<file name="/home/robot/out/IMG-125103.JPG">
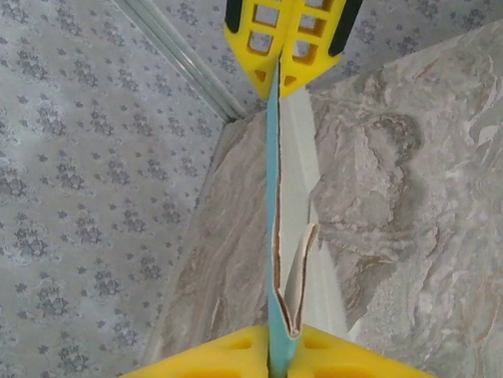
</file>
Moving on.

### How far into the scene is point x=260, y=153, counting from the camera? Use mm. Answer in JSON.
{"estimate_mm": 762}

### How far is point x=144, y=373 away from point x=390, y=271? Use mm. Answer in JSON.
{"estimate_mm": 431}

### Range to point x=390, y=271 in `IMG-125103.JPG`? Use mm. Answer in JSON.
{"estimate_mm": 452}

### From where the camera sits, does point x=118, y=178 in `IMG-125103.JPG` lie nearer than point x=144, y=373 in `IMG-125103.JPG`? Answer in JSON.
{"estimate": false}

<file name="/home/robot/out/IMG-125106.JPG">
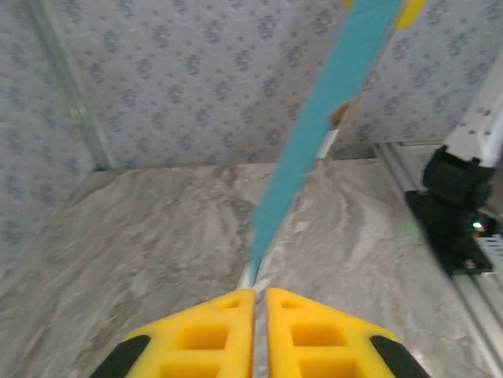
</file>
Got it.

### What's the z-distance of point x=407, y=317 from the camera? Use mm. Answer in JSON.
{"estimate_mm": 415}

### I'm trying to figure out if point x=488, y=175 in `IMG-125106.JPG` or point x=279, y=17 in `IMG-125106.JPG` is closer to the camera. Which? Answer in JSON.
{"estimate": "point x=488, y=175 in `IMG-125106.JPG`"}

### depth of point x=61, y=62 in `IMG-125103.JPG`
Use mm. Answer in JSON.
{"estimate_mm": 649}

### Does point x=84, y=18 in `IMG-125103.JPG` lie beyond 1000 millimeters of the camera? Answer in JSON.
{"estimate": false}

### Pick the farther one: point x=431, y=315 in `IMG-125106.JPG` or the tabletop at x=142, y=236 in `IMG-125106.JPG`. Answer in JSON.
{"estimate": "tabletop at x=142, y=236 in `IMG-125106.JPG`"}

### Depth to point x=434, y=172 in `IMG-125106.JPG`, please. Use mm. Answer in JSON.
{"estimate_mm": 470}

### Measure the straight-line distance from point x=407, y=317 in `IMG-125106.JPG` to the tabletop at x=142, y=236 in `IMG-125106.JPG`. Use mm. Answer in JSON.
{"estimate_mm": 464}

